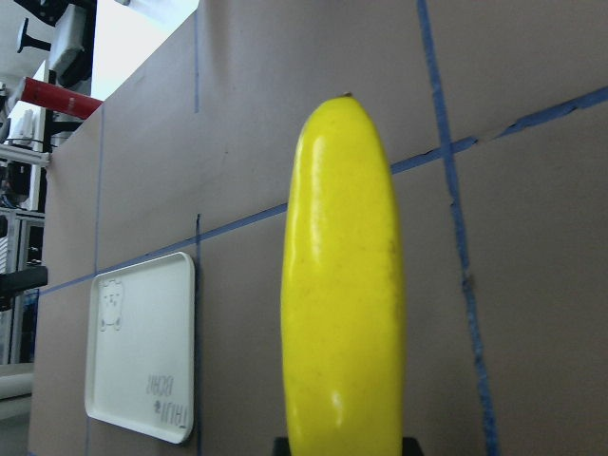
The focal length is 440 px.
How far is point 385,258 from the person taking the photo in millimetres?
129

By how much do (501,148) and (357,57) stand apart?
0.197 m

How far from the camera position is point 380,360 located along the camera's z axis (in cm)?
12.0

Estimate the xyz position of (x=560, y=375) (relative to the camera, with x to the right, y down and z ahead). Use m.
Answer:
(0.175, 0.102, 0.300)

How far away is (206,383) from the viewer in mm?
592

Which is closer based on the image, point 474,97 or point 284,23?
point 474,97

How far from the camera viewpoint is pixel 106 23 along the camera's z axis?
54.82 inches

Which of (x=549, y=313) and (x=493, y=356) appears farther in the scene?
(x=493, y=356)

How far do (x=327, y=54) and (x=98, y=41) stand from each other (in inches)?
48.37

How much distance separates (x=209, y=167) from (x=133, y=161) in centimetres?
28.5

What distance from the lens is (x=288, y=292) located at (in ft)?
0.446

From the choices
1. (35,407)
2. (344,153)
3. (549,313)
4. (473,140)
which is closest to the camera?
(344,153)

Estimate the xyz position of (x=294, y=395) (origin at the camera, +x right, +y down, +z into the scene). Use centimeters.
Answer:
(-0.3, 4.9, 12.7)

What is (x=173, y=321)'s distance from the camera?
2.195 feet

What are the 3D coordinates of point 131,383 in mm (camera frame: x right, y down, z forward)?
(-293, 265, 741)

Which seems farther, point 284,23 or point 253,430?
point 284,23

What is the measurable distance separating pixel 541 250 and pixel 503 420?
0.419 ft

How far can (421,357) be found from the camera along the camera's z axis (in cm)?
37.5

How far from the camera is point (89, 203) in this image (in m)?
1.008

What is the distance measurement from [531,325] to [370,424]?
0.249m

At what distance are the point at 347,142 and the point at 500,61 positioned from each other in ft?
0.925

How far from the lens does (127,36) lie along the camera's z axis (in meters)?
1.251

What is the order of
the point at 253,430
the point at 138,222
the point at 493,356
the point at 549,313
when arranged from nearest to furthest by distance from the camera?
the point at 549,313, the point at 493,356, the point at 253,430, the point at 138,222
